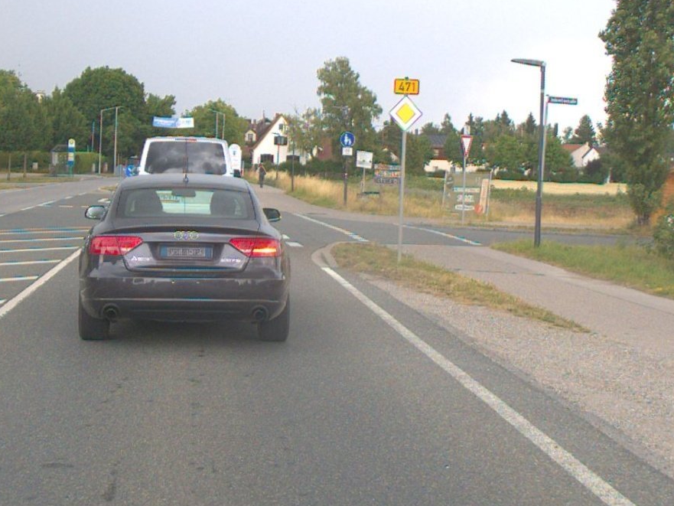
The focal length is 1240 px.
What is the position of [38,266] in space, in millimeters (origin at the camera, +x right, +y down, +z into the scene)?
(-4387, 200, 17951)

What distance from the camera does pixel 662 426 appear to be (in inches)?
319

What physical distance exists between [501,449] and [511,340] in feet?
16.9

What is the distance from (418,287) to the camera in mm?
16506

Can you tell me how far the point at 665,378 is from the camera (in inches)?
407

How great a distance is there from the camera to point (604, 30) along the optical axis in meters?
41.5

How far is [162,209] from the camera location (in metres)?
9.98

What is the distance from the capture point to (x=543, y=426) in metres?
7.54

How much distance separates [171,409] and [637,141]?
34.7 metres

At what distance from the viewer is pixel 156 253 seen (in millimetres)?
9305

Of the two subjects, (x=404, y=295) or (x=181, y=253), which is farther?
(x=404, y=295)

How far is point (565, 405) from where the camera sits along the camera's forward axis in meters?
8.30

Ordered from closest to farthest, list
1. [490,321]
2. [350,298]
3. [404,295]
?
[490,321], [350,298], [404,295]

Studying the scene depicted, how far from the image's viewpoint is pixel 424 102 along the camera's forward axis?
66.8ft

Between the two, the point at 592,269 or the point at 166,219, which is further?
the point at 592,269

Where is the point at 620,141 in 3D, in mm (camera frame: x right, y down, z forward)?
(9400, -3574, 42028)

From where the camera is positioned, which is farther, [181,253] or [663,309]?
[663,309]

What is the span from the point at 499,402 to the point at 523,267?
15263 millimetres

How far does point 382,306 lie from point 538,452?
681 centimetres

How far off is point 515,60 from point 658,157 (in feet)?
49.2

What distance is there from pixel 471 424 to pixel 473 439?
38 centimetres

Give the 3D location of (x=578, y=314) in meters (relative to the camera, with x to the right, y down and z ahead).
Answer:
(2.94, 0.70, 15.52)

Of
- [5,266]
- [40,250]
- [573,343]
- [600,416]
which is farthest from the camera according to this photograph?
[40,250]
